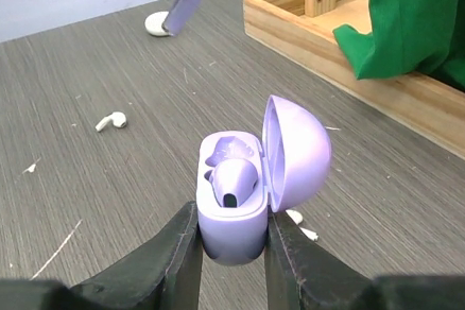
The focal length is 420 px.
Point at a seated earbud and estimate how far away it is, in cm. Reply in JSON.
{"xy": [229, 181], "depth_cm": 11.5}
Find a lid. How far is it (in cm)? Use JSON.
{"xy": [296, 166], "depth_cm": 11.0}
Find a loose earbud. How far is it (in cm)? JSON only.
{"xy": [119, 119], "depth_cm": 43.7}
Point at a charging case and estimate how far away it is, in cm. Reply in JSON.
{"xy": [237, 208], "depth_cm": 11.3}
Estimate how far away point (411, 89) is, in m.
0.384
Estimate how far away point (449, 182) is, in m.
0.352
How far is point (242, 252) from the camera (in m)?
0.119
